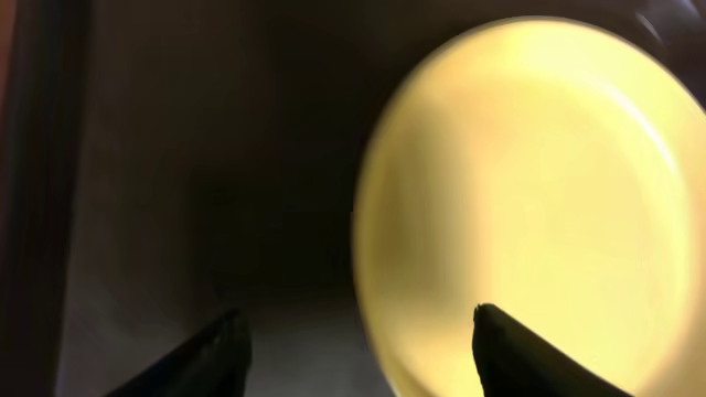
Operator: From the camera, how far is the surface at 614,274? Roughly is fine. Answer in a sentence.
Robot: The image puts the surface at 614,274 at a depth of 16 centimeters.
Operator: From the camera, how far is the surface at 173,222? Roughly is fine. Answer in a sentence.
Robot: The image puts the surface at 173,222 at a depth of 12 centimeters.
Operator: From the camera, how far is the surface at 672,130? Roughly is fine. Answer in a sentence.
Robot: The image puts the surface at 672,130 at a depth of 16 centimeters.
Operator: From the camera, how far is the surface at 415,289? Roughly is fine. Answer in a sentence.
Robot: The image puts the surface at 415,289 at a depth of 13 centimeters.
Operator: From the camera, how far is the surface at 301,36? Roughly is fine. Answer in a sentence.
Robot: The image puts the surface at 301,36 at a depth of 14 centimeters.
